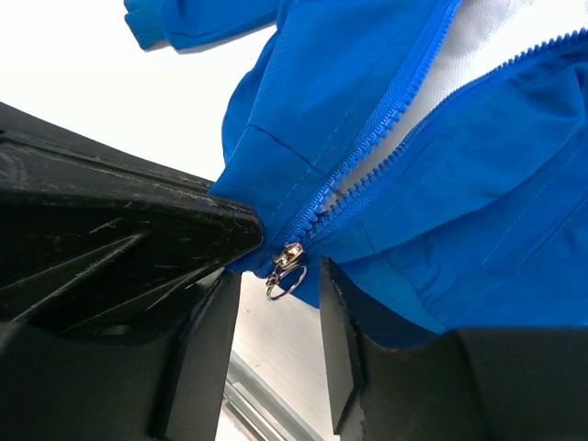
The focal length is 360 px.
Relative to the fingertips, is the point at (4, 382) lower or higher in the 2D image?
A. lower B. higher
A
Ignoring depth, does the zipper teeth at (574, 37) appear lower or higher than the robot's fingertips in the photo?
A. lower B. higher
B
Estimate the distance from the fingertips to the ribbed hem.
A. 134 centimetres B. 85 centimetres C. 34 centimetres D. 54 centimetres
C
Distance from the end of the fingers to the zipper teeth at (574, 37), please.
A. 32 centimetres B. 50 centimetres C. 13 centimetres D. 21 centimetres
D
